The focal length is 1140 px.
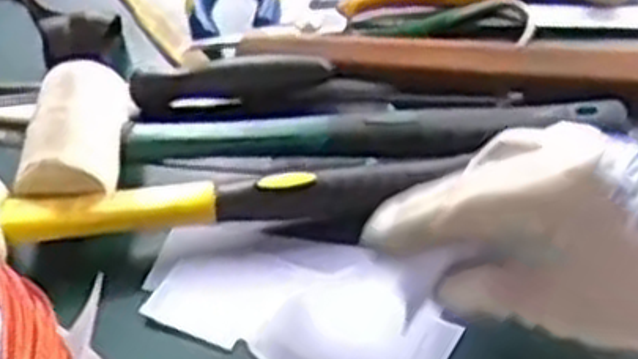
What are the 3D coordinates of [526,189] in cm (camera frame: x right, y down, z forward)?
(7.4, 0.4, 41.3)

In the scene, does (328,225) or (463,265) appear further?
(328,225)

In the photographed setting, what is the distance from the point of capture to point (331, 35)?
61.6 cm

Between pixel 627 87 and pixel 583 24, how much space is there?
6.4 cm

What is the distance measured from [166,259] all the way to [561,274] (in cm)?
19.3

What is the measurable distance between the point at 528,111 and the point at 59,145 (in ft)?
0.734

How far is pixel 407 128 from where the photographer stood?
0.551m

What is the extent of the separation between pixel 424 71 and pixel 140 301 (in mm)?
190

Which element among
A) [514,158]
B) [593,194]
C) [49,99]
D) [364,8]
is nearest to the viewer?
[593,194]

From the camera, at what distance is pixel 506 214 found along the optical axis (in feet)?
1.369

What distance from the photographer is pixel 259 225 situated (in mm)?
526

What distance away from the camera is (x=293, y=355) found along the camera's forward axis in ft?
1.578

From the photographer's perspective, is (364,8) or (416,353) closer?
(416,353)

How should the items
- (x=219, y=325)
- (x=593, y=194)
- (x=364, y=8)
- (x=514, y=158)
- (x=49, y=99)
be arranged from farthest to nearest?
1. (x=364, y=8)
2. (x=49, y=99)
3. (x=219, y=325)
4. (x=514, y=158)
5. (x=593, y=194)

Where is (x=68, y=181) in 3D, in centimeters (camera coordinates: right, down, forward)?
(-11.7, 0.1, 52.7)

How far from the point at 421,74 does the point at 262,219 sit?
0.124 metres

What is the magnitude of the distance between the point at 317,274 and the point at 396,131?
3.42 inches

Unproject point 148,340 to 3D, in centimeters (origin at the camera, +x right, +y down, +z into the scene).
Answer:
(-7.4, 7.0, 48.9)

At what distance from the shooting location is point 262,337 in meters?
0.490

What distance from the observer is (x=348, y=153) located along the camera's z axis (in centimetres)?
55.6

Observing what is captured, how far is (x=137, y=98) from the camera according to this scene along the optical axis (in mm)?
591

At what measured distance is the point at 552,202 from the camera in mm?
410

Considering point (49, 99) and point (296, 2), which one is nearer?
point (49, 99)
